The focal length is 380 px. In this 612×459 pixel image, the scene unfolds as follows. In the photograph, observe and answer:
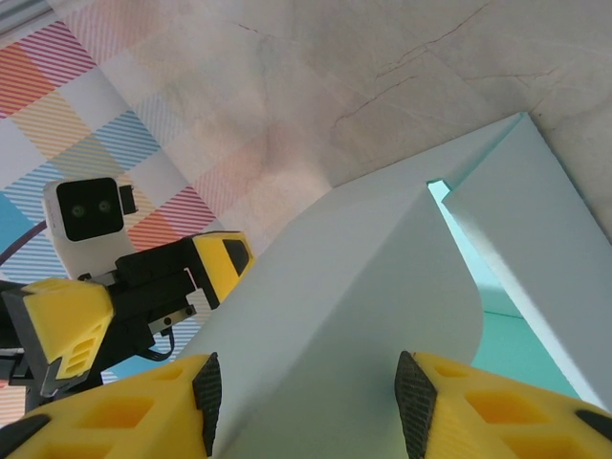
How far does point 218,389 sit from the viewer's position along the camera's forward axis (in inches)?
3.59

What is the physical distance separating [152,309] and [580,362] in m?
0.26

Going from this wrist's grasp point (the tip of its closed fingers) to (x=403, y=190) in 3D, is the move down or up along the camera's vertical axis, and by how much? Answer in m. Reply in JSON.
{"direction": "up", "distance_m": 0.049}

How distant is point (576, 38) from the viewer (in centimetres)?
9.3

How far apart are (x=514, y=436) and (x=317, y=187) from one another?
22.6 centimetres

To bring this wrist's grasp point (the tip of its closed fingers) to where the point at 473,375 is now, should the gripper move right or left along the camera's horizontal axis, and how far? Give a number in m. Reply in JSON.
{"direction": "right", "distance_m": 0.033}

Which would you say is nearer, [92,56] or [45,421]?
[45,421]

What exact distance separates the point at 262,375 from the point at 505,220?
8.0cm

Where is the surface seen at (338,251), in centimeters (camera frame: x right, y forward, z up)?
(1.3, 13.0, -0.7)

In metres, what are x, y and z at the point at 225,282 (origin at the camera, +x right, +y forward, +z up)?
(-0.057, 0.279, -0.038)

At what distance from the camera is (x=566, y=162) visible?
116 mm

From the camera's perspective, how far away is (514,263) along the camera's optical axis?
108 mm

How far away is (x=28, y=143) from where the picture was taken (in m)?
0.63

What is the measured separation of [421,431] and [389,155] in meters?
0.13

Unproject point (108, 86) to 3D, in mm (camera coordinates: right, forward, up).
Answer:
(-350, 676, 262)

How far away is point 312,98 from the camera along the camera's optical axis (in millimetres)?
201

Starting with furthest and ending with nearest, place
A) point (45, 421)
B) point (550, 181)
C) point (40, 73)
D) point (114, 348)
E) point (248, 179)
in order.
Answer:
point (40, 73)
point (248, 179)
point (114, 348)
point (550, 181)
point (45, 421)

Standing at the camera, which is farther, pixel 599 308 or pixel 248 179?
pixel 248 179

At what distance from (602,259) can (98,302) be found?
0.21 m

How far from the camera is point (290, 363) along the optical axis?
0.297 ft

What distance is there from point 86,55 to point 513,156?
761 mm

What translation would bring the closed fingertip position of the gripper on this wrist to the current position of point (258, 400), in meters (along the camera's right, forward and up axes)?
(-0.012, -0.003, -0.005)

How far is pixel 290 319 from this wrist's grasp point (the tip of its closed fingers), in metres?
0.02

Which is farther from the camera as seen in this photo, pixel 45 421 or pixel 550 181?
pixel 550 181

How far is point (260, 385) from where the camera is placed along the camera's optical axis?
93 mm

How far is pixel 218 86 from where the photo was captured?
11.28 inches

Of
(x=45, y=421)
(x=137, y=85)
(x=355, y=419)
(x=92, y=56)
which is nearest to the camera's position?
(x=45, y=421)
